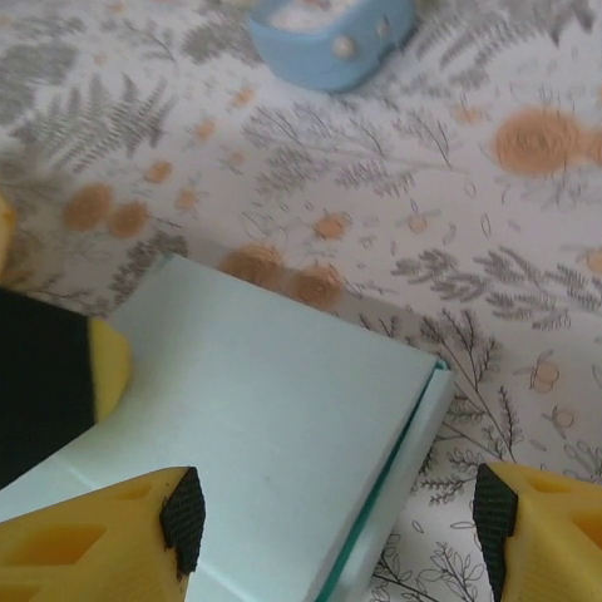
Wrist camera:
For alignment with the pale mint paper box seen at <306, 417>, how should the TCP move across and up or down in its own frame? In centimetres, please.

Shift 1.0 cm to the left and 4.2 cm down.

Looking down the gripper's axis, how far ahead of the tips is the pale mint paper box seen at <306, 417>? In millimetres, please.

About 75 mm, forward only.

